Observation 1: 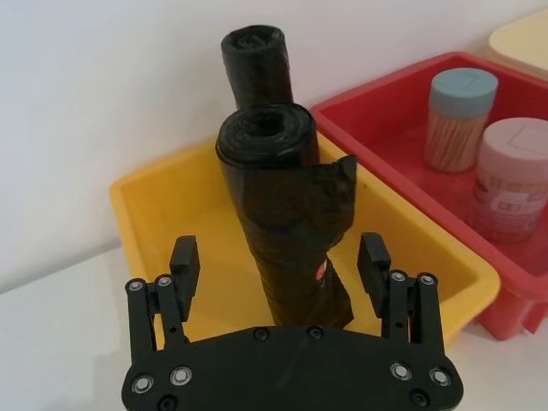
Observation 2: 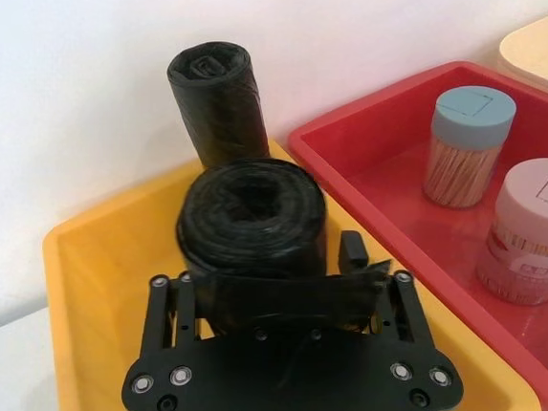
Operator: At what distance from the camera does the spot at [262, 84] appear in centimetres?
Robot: Estimated at 28.3 centimeters.
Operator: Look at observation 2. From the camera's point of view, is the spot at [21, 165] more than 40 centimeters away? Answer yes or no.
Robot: No.
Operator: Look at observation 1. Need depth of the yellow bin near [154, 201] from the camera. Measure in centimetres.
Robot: It's roughly 34.3 centimeters from the lens.
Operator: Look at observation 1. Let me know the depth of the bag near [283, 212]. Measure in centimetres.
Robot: 15.9 centimeters, roughly.
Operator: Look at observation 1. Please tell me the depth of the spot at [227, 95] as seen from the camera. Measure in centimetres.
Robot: Looks like 34.1 centimeters.
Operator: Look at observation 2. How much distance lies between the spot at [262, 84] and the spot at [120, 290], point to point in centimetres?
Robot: Around 19.6 centimeters, point to point.
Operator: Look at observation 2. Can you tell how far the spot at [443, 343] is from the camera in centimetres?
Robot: 17.0 centimeters or so.
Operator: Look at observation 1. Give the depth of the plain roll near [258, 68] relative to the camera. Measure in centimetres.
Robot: It's roughly 24.1 centimeters from the lens.
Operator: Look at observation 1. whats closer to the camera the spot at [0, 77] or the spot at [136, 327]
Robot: The spot at [136, 327], by the look of it.
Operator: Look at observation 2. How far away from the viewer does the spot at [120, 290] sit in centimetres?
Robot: Estimated at 29.7 centimeters.
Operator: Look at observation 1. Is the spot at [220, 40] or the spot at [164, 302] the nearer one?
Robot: Should be the spot at [164, 302].
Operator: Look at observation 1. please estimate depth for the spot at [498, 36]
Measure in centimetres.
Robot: The camera is 39.6 centimeters from the spot at [498, 36].
